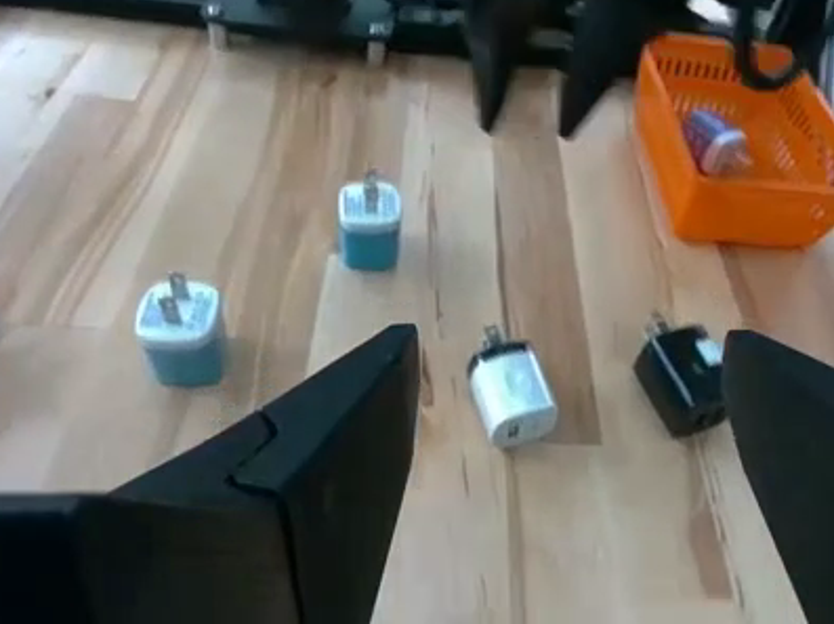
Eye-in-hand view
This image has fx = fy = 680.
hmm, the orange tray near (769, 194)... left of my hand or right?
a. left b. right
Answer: b. right
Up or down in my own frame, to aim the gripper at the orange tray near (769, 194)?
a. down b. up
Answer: a. down
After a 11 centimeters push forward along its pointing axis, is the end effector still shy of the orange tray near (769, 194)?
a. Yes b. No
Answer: a. Yes
